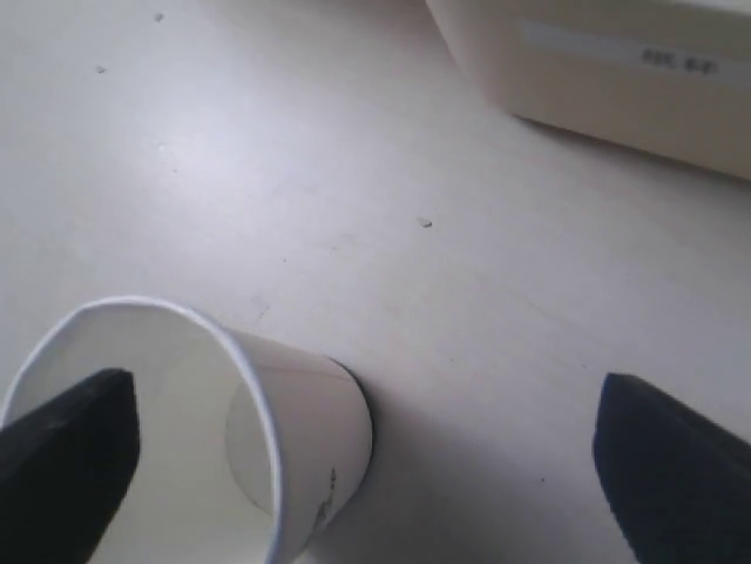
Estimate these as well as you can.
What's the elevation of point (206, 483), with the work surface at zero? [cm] 1.5 centimetres
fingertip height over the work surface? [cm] 6.9 centimetres
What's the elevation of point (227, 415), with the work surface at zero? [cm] 0.0 centimetres
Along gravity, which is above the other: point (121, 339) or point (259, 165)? point (121, 339)
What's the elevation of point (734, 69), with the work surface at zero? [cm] 7.2 centimetres
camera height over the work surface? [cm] 18.6 centimetres
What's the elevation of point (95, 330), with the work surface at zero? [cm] 7.8 centimetres
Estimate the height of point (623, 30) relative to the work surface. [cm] 7.7 centimetres
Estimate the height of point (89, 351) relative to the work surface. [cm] 7.5 centimetres
